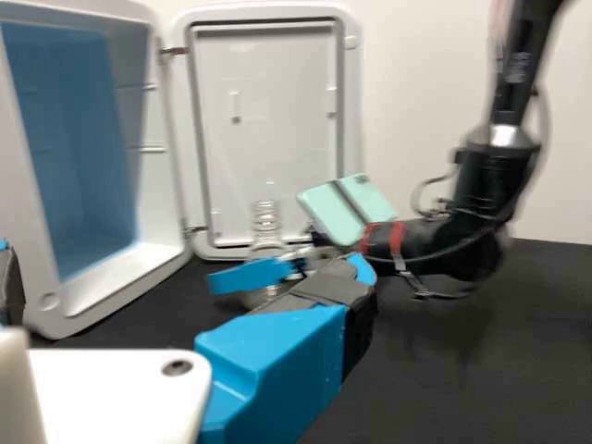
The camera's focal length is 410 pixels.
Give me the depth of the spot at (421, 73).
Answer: Approximately 676 mm.
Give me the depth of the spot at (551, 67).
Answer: Approximately 619 mm.
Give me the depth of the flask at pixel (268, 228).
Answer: Approximately 485 mm.
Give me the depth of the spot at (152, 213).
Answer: Approximately 643 mm.
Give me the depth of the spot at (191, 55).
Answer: Approximately 562 mm.
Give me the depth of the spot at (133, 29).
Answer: Approximately 546 mm.
